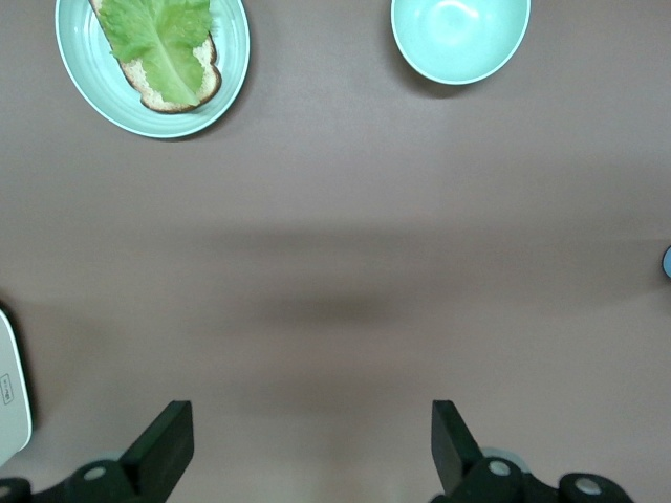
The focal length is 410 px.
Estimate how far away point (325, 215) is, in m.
0.49
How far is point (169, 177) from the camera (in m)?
0.48
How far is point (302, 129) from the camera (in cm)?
46.5
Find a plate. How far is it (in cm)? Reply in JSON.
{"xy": [94, 70], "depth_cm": 43.7}
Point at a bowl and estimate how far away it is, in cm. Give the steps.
Location: (455, 41)
Edges: (396, 42), (520, 42)
Size in pixels = 520 - 396 = 124 px
Real size ≈ 12.0 cm
Distance from the camera = focal length · real size / size in pixels = 410 · 12.0 / 124 = 39.7 cm
